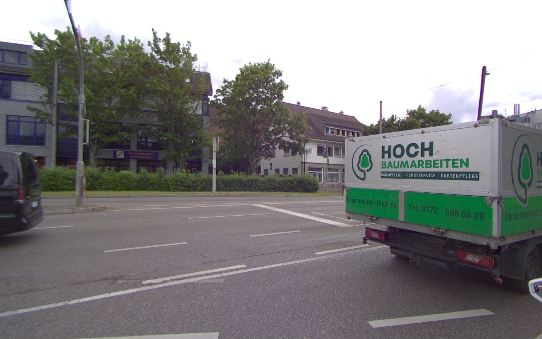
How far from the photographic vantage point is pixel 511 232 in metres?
3.17

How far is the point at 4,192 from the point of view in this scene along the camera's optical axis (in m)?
5.16

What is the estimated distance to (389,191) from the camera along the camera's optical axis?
10.1 ft

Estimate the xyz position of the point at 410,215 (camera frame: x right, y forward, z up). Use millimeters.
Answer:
(1418, 2871, -436)

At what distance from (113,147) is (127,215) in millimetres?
23990

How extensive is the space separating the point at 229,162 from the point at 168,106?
1365 centimetres

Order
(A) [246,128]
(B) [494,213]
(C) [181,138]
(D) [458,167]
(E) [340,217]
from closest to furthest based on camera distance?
(D) [458,167] < (B) [494,213] < (E) [340,217] < (C) [181,138] < (A) [246,128]

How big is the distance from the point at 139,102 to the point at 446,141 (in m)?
27.2

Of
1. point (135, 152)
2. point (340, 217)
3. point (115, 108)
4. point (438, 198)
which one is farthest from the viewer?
point (135, 152)

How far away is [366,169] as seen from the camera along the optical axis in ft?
10.9

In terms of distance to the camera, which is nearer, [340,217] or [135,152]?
[340,217]

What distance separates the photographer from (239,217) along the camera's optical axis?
9120mm

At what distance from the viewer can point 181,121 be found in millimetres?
26026

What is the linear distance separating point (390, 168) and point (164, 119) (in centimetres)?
2609

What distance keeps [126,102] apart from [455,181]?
87.2 ft

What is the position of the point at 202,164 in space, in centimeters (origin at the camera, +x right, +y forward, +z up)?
(-824, 3230, 82)

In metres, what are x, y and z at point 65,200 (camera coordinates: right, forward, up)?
(-4.24, 5.67, -0.56)

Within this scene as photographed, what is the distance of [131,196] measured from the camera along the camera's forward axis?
1498 centimetres

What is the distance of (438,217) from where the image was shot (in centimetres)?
267

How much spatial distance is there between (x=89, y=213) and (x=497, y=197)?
11.0 metres

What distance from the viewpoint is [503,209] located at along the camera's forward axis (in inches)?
119

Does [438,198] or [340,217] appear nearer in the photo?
[438,198]

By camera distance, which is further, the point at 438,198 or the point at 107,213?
the point at 107,213
